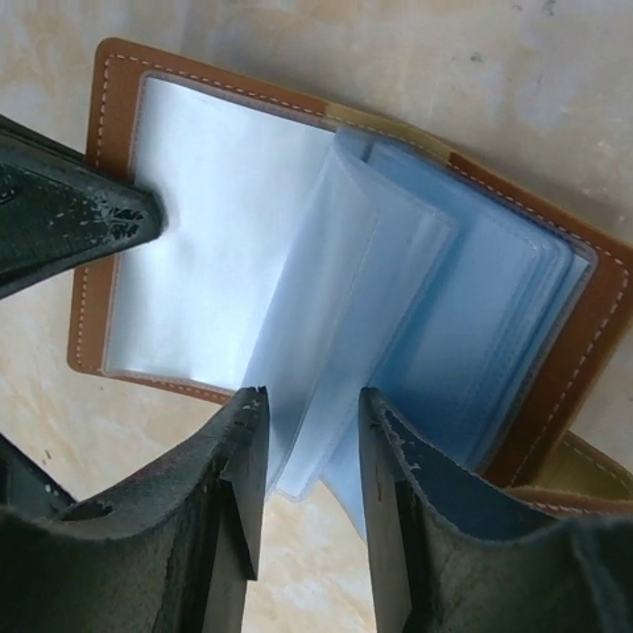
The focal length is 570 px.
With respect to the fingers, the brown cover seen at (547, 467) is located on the right.
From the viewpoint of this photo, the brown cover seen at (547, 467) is 5.2 inches away.
